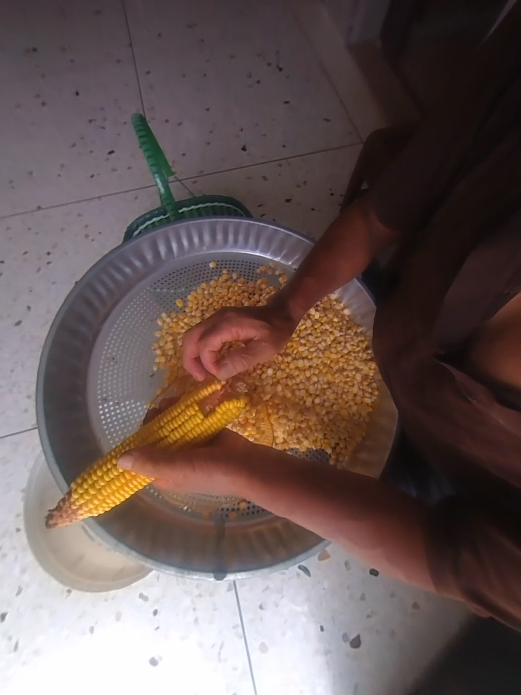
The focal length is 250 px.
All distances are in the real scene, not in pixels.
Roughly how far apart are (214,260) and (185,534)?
42.5 cm

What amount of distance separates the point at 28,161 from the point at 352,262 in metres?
1.685

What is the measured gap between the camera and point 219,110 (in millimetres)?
1275

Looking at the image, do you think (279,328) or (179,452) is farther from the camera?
(279,328)

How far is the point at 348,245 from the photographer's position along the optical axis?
36.8cm

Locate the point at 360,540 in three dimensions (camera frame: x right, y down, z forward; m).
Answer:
(0.106, 0.204, 0.266)

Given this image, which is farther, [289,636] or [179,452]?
[289,636]

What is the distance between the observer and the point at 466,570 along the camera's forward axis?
0.237 m

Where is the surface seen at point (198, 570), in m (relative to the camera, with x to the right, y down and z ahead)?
(-0.072, 0.259, 0.292)

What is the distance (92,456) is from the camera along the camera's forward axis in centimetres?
33.6

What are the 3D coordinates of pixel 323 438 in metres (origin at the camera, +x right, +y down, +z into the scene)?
(0.099, 0.144, 0.397)

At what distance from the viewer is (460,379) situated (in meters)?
0.215

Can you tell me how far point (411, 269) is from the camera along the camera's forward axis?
297mm

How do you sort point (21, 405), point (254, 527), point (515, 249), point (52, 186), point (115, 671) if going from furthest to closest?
point (52, 186)
point (21, 405)
point (115, 671)
point (254, 527)
point (515, 249)

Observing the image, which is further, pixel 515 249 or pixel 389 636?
pixel 389 636

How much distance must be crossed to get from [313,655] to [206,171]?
1.730 m

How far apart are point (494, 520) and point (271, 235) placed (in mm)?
461

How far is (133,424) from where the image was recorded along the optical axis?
370mm

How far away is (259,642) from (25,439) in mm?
923

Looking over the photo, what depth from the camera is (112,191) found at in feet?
3.645

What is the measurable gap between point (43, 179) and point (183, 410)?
4.910ft

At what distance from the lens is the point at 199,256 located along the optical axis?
455mm

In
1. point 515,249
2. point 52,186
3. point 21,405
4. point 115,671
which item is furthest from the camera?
point 52,186
